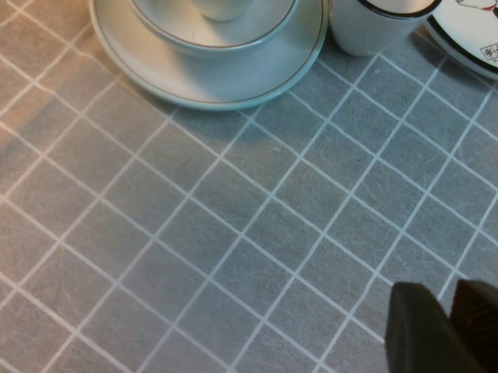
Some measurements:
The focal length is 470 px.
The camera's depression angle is 73°.
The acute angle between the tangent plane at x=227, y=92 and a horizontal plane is 15°.
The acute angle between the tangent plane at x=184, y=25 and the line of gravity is 72°.
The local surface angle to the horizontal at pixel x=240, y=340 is 0°.
